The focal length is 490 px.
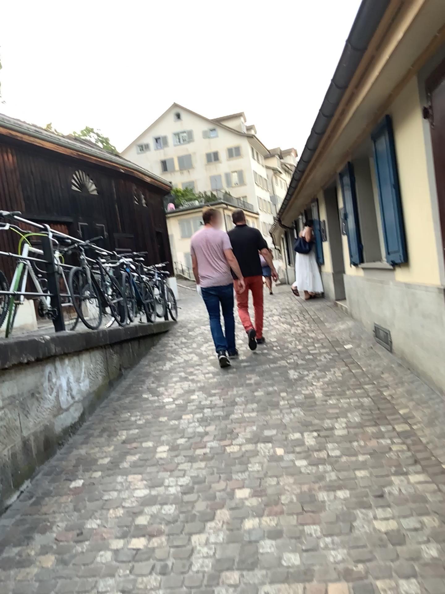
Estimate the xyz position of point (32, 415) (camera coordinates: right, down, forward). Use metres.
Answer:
(-1.37, 0.86, 3.55)

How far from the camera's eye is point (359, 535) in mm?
2336

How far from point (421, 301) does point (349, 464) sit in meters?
1.51

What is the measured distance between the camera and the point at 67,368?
4270 millimetres

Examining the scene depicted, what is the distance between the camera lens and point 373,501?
260 cm

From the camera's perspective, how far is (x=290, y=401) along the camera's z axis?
4.30 metres

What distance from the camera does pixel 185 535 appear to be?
2.52m

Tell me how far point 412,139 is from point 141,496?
10.2 ft

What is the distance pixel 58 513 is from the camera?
2.92m

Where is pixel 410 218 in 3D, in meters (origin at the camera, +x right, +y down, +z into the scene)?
(1.50, -0.62, 3.96)

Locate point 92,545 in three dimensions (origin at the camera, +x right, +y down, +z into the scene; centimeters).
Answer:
(-67, 129, 255)

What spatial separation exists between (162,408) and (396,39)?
3.43 meters

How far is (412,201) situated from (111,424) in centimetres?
310

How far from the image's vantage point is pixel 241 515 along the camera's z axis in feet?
8.68

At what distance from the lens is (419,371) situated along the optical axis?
4215 millimetres

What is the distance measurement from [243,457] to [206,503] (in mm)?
586

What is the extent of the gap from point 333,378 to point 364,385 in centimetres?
39

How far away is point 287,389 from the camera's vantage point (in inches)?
182

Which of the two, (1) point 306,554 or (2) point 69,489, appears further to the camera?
(2) point 69,489
